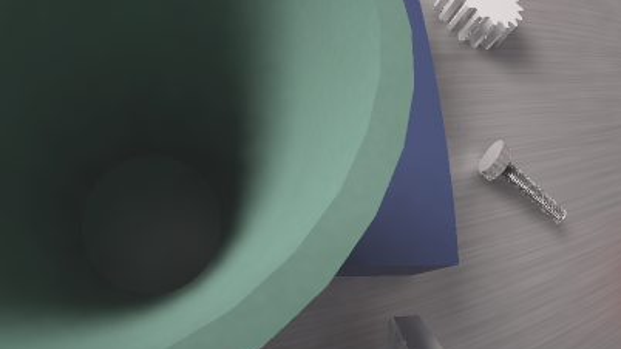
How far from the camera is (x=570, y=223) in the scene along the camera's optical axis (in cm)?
15.4

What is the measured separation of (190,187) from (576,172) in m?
0.160

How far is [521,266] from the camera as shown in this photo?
0.142 metres

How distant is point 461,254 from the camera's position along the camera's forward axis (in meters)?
0.137

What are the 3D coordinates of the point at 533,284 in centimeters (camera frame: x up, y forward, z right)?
(-4.1, 14.1, 8.4)

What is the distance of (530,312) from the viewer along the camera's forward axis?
13.7 cm

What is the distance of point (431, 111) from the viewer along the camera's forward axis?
11.8 centimetres

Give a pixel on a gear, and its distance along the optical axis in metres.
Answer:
(475, 8), 0.155 metres

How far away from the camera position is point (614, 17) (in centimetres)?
22.0

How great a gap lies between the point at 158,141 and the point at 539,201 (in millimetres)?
133

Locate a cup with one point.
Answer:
[87,144]

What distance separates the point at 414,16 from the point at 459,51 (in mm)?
47

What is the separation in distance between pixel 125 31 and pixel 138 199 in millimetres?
56

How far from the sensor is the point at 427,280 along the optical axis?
0.131m

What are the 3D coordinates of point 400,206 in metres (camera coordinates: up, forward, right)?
(-0.008, 0.106, 0.023)

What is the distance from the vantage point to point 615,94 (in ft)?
0.627

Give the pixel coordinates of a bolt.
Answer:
(501,164)
